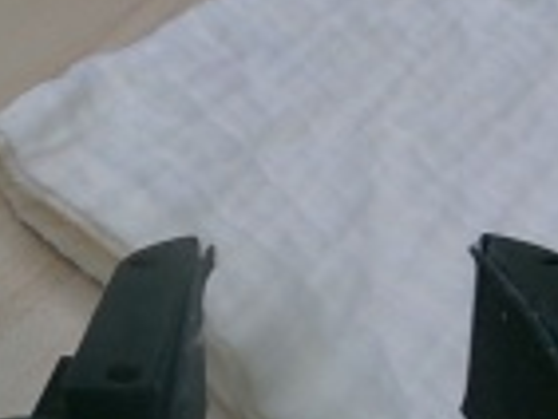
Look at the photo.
How far off is pixel (294, 353) from whoever took this picture?
5.8 inches

What's the distance to pixel (413, 9) from the camera position?
8.7 inches

Give me the range from the camera to pixel (476, 369).
3.9 inches

Give me the direct distance from pixel (476, 369) to pixel (282, 203).
3.0 inches

please estimate depth for pixel (346, 171)
7.1 inches

Depth of pixel (282, 203) from the viewer?
6.7 inches

